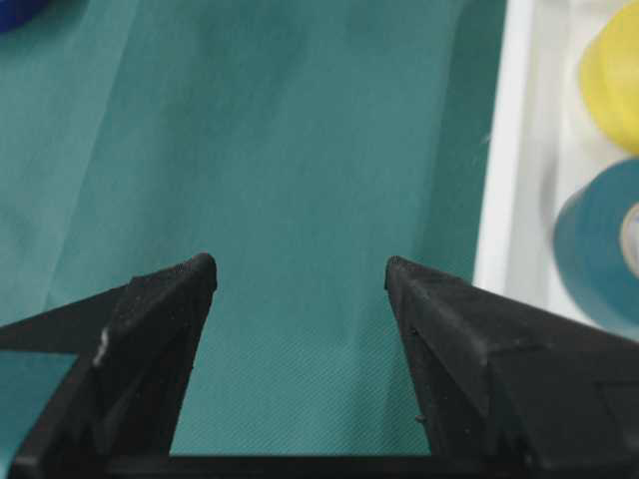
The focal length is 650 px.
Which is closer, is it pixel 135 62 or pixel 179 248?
pixel 179 248

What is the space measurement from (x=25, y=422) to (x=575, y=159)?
0.245 metres

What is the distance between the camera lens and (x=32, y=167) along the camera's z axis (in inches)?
9.82

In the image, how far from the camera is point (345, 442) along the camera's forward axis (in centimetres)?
23.0

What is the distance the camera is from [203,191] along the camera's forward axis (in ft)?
0.830

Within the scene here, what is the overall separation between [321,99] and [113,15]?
0.095 m

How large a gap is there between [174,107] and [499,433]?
204 millimetres

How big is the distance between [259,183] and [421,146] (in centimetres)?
6.9

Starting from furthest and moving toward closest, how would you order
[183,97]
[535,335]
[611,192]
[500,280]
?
[183,97] → [611,192] → [500,280] → [535,335]

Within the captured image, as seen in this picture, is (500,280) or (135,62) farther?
(135,62)

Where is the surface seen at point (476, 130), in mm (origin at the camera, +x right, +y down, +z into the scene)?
(67, -49, 270)

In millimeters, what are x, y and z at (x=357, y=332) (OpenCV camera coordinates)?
(16, 31, 242)

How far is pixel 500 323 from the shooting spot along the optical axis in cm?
10.2

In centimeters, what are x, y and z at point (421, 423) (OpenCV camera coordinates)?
(3.9, 6.4, 23.7)

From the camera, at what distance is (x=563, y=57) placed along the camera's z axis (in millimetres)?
282

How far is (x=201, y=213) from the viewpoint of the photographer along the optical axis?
25.0 centimetres

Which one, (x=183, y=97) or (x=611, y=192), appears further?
(x=183, y=97)

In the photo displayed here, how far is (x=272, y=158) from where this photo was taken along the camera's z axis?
259mm

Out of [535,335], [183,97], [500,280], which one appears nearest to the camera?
[535,335]

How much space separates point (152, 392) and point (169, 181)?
14.3cm

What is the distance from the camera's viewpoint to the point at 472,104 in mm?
273

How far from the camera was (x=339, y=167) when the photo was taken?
26.1cm
